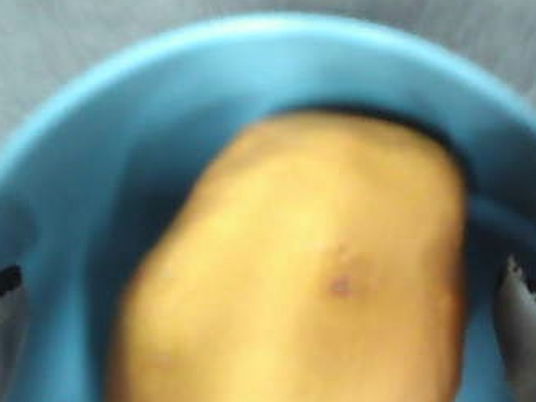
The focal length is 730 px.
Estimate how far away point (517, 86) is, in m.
0.178
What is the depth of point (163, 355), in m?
0.121
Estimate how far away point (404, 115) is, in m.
0.139
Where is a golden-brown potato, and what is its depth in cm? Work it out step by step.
Position in the image: (289, 312)
Edge pixels: (117, 323), (464, 323)
Apparent size = 464 - 117 = 347 px
Real size ≈ 6.1 cm
Depth = focal length · real size / apparent size = 730 · 6.1 / 347 = 12.8 cm
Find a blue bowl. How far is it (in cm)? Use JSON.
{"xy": [57, 230], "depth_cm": 14.1}
